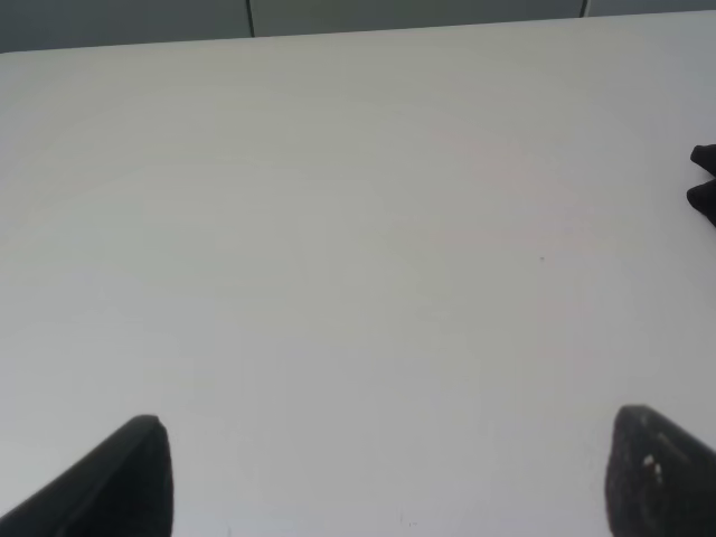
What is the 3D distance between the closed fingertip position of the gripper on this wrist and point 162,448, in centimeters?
3.8

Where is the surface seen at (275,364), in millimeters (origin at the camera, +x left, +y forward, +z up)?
(57, 436, -59)

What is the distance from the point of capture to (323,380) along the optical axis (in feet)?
1.407

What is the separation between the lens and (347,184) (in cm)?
53.7

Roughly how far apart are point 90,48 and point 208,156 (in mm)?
190

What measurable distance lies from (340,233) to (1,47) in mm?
432

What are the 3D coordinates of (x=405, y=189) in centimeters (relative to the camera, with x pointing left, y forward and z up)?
(-3.3, 53.3, 6.6)

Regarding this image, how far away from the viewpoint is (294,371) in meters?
0.432

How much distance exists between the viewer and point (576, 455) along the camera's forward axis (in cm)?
39.6

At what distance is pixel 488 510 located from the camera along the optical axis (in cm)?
37.9

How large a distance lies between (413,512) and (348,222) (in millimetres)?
221

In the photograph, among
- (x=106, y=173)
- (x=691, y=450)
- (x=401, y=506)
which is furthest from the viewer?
(x=106, y=173)

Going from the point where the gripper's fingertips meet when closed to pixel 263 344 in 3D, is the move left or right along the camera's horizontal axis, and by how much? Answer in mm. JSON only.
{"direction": "left", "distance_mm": 69}

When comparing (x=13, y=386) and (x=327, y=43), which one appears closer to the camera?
(x=13, y=386)

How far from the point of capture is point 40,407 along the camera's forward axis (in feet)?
1.353

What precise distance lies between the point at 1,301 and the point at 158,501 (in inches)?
15.90

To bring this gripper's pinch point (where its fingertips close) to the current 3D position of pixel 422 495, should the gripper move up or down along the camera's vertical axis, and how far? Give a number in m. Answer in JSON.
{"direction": "down", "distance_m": 0.095}

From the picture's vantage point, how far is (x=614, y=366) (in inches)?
17.07

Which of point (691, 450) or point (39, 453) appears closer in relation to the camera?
point (691, 450)

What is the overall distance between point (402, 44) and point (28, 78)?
13.41 inches

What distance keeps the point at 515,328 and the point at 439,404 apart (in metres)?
0.077

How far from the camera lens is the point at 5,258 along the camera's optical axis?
48.1cm

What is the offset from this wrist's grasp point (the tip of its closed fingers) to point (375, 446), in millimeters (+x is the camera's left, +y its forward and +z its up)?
(-3, 278, -73)

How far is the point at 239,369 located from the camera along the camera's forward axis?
432mm

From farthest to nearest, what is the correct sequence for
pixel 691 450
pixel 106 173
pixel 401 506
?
pixel 106 173 → pixel 401 506 → pixel 691 450

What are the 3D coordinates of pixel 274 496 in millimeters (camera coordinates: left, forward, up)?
(50, 383, -125)
